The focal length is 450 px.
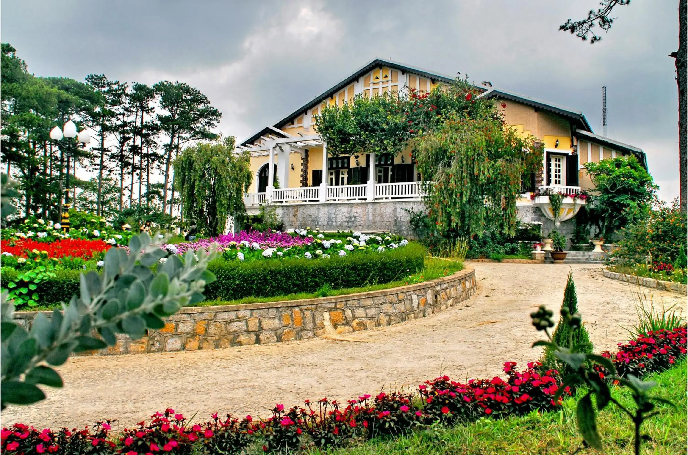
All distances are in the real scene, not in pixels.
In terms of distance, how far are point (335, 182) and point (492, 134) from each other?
32.7 feet

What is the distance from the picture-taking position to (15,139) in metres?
18.5

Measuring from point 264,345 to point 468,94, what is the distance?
48.8ft

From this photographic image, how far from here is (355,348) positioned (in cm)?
555

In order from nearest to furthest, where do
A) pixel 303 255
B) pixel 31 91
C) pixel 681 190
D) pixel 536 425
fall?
pixel 536 425 < pixel 303 255 < pixel 681 190 < pixel 31 91

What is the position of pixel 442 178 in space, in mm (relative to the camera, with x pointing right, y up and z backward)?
(3096, 1550, -14016)

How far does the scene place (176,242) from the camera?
933cm

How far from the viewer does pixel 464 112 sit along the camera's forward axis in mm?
17375

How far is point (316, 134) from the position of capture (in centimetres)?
2116

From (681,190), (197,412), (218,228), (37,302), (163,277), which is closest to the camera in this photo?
(163,277)

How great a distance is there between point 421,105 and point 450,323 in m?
13.0

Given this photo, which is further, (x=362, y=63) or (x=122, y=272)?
(x=362, y=63)

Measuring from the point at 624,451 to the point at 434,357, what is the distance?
8.77ft

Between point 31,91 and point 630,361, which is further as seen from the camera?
point 31,91

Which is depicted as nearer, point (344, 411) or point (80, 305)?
point (80, 305)

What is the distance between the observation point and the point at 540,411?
3.26 meters

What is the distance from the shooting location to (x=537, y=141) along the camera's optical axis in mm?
18250

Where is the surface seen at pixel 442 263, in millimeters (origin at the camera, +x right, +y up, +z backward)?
(2167, -781, -9789)

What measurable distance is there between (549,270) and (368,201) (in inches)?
294

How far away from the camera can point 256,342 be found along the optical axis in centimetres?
573

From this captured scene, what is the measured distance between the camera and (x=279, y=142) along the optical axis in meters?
20.8

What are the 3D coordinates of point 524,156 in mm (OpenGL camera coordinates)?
(6120, 2398, -15148)

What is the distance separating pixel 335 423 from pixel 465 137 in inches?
498
